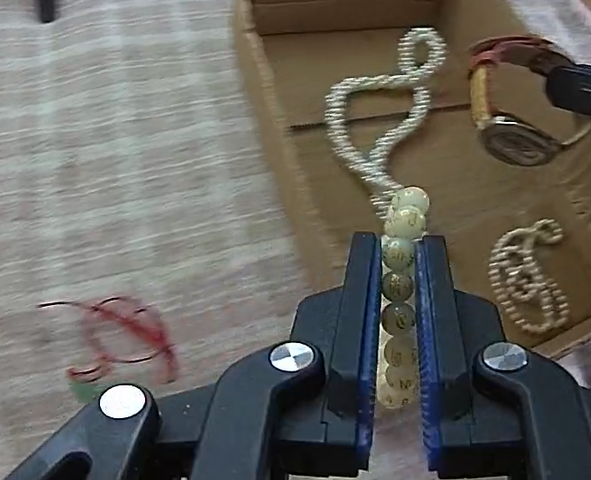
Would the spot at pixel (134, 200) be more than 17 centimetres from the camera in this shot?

Yes.

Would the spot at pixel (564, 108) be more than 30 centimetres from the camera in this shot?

No.

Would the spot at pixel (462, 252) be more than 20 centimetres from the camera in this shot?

Yes.

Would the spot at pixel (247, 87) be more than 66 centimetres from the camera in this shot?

No.

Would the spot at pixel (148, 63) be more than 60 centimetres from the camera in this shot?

No.

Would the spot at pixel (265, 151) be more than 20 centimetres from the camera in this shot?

Yes.

